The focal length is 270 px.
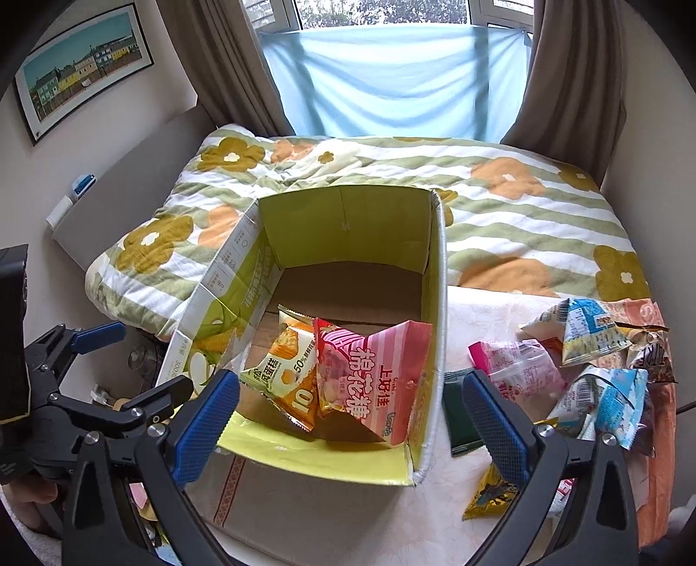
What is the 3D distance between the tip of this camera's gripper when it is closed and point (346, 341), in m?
0.105

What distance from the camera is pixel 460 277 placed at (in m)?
0.573

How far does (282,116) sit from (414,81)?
73.2 centimetres

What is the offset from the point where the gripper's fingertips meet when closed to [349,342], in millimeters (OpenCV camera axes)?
(0, 3, 100)

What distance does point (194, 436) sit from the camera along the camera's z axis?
2.68 inches

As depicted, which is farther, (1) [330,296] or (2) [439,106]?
(2) [439,106]

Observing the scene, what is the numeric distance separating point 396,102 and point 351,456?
1475mm

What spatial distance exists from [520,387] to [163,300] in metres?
0.856

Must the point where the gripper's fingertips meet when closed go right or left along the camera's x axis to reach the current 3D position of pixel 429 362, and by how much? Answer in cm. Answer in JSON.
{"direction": "right", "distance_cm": 6.3}

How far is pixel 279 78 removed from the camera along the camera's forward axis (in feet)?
3.468

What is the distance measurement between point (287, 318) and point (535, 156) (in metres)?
1.213

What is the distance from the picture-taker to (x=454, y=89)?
0.951 m

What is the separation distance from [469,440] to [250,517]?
0.271 meters

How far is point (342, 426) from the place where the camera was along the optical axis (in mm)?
265

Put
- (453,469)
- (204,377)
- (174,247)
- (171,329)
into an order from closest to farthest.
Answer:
(453,469), (204,377), (171,329), (174,247)

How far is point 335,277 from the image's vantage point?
0.395 metres

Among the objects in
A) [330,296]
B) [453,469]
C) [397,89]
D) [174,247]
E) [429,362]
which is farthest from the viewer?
[397,89]

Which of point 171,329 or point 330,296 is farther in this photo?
point 171,329

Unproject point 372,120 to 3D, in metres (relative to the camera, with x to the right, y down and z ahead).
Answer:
(0.128, -0.958, 1.221)

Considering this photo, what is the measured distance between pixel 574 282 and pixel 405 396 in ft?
2.030

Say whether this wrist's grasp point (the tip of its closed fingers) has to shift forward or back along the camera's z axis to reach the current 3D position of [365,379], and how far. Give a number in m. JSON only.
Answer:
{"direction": "forward", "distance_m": 0.090}

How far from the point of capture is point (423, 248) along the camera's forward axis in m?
0.348

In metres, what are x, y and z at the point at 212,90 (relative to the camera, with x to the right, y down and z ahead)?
(-0.746, -1.121, 0.982)

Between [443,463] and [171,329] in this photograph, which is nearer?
[443,463]

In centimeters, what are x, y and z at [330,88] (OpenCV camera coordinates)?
(-9.9, -111.0, 110.5)

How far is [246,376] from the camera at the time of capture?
0.900 feet

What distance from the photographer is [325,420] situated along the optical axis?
0.270 m
